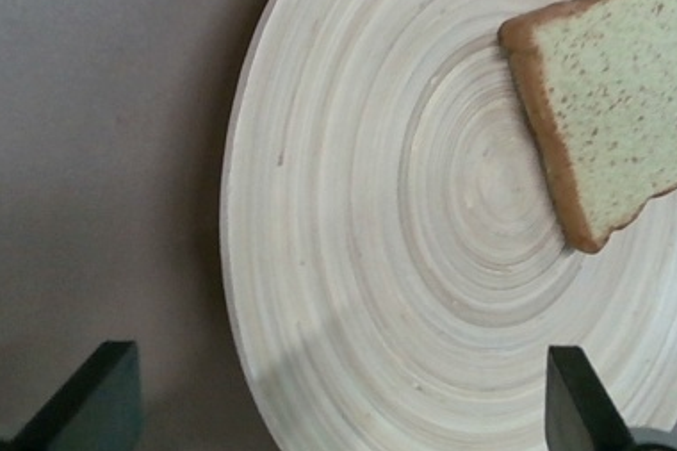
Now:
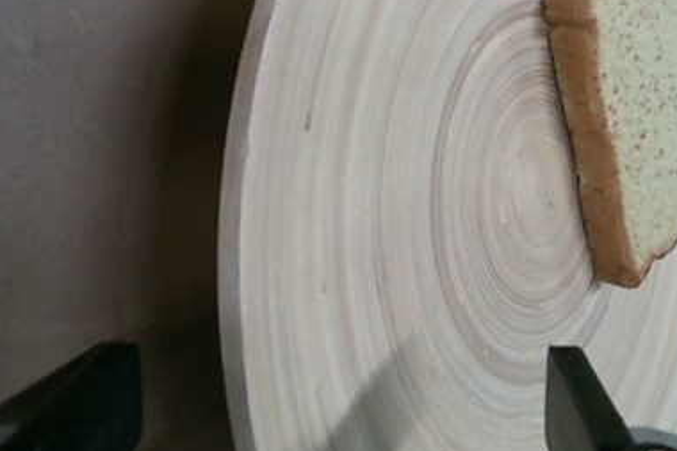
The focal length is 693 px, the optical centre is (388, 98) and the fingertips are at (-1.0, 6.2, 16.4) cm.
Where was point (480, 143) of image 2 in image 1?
[444, 150]
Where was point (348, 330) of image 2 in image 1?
[324, 288]
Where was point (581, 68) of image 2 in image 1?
[531, 85]
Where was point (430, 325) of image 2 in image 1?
[400, 284]
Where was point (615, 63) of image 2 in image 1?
[562, 78]
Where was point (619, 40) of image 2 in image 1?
[563, 60]
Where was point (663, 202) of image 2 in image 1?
[619, 184]
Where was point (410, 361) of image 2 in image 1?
[382, 308]
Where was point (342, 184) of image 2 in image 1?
[315, 194]
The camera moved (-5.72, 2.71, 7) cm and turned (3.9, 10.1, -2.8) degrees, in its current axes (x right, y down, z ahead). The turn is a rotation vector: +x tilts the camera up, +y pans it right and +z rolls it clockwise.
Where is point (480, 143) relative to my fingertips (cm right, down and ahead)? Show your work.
In image 1: (444, 150)
Lens distortion: small
With the camera's turn undone = (444, 150) rotated by (-3.9, -10.1, 2.8) degrees = (318, 198)
Disparity in x = 318 - 480 = -162 px
Pixels from centre = 318 - 388 = -70 px
Depth = (focal length * move right - pixels from centre * move ahead) / disparity = (693 * (-5.72) - (-70) * 7) / (-162) = (-3963.96 - (-490)) / (-162) = -3473.96 / (-162) = 21.4 cm
Right of the camera = (x - centre x) * depth / focal length = (480 - 388) * 21.4 / 693 = 2.8 cm
Down from the camera = (y - centre y) * depth / focal length = (143 - 98) * 21.4 / 693 = 1.4 cm
From the fingertips = (right, down, depth) - fingertips = (2.8, 1.4, 21.4) - (-1.0, 6.2, 16.4) = (3.8, -4.8, 5.0) cm
Between the fingers? no
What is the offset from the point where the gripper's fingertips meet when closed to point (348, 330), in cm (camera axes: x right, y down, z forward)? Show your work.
In image 1: (324, 288)
Lens distortion: small
With the camera's turn undone = (324, 288) rotated by (-3.9, -10.1, 2.8) degrees = (183, 341)
Disparity in x = 183 - 348 = -165 px
Pixels from centre = 183 - 388 = -205 px
Depth = (focal length * move right - pixels from centre * move ahead) / disparity = (693 * (-5.72) - (-205) * 7) / (-165) = (-3963.96 - (-1435)) / (-165) = -2528.96 / (-165) = 15.3 cm
Right of the camera = (x - centre x) * depth / focal length = (348 - 388) * 15.3 / 693 = -0.9 cm
Down from the camera = (y - centre y) * depth / focal length = (330 - 98) * 15.3 / 693 = 5.1 cm
From the fingertips = (right, down, depth) - fingertips = (-0.9, 5.1, 15.3) - (-1.0, 6.2, 16.4) = (0.1, -1.1, -1.1) cm
Between the fingers? maybe
